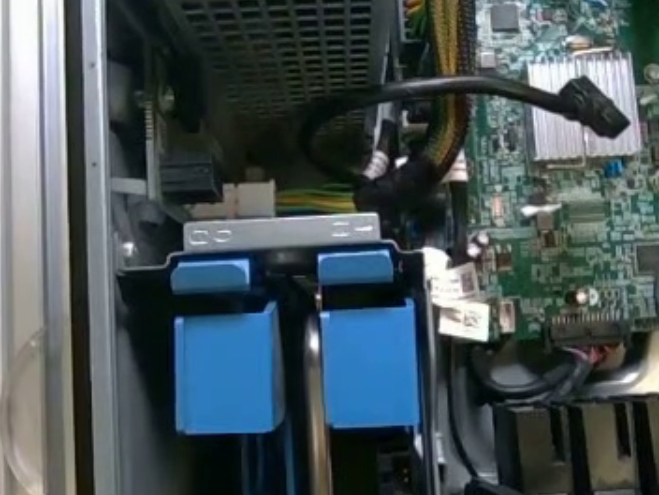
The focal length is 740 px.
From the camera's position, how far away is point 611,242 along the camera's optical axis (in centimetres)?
30.5

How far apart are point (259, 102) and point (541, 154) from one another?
12.7 cm

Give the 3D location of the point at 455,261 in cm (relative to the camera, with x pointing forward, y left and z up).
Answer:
(25.3, -4.4, -0.5)

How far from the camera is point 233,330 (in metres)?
0.166

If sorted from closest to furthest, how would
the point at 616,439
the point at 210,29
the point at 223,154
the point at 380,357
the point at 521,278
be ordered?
the point at 380,357, the point at 210,29, the point at 616,439, the point at 223,154, the point at 521,278

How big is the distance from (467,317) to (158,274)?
11.7 centimetres

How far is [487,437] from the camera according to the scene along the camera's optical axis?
30.3 centimetres

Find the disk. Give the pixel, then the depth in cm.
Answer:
(371,355), 16.5 cm

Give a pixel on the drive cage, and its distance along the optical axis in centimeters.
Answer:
[289, 235], 16.9 centimeters

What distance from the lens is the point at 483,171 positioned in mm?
310

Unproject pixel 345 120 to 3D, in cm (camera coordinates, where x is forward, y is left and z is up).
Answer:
(27.1, -0.6, 4.6)

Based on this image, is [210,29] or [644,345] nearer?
[210,29]

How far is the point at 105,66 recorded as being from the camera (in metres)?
0.165

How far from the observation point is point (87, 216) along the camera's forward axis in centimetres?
15.8

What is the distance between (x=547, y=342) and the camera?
298 millimetres

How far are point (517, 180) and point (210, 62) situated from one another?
0.153 metres

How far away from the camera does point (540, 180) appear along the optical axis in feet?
1.005

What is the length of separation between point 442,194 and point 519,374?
0.093 m

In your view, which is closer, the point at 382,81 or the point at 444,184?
the point at 382,81
